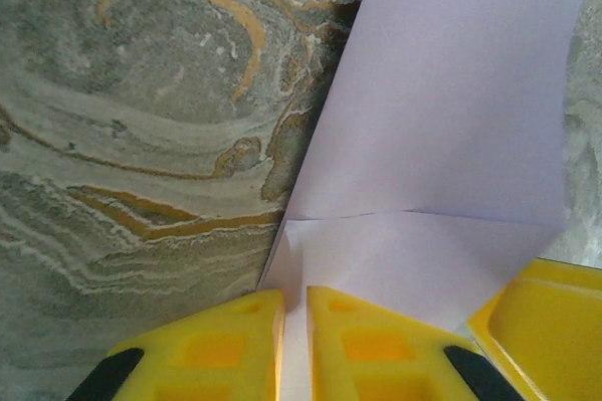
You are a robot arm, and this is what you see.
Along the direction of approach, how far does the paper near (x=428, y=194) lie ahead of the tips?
roughly 29 millimetres
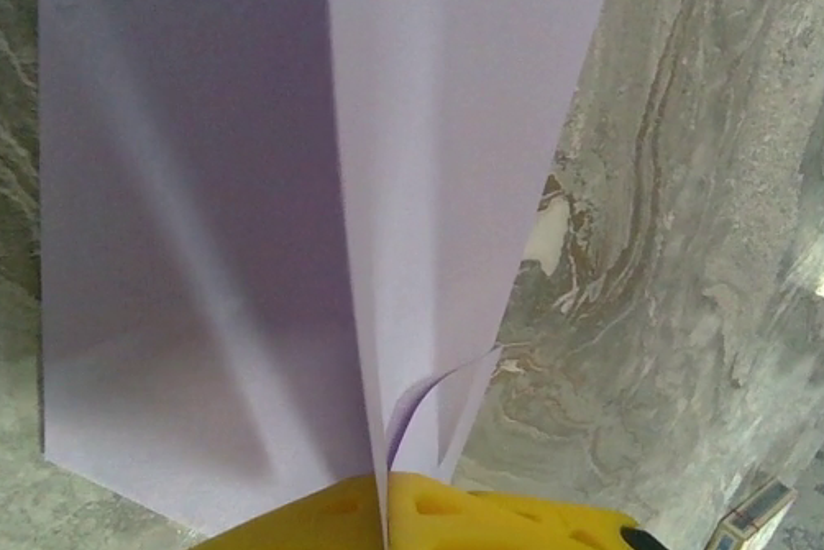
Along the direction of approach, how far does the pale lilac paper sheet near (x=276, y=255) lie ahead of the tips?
roughly 23 millimetres
